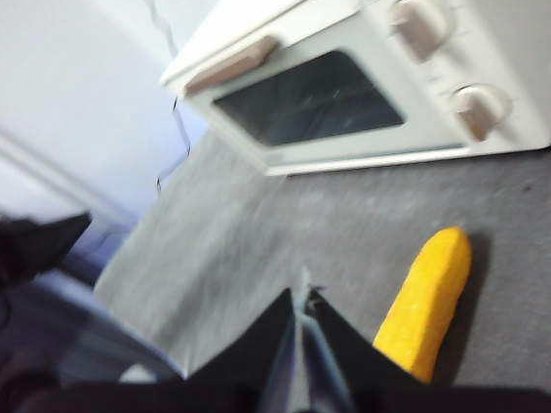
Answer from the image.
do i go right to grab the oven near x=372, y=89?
yep
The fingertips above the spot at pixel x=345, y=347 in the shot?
yep
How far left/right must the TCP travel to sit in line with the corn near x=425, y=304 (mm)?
83 millimeters right
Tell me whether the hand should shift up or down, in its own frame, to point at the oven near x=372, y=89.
up
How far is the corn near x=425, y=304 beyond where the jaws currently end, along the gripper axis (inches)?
roughly 5.4 inches
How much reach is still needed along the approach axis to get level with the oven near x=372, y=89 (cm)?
roughly 22.6 centimeters
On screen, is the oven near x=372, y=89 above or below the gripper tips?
above
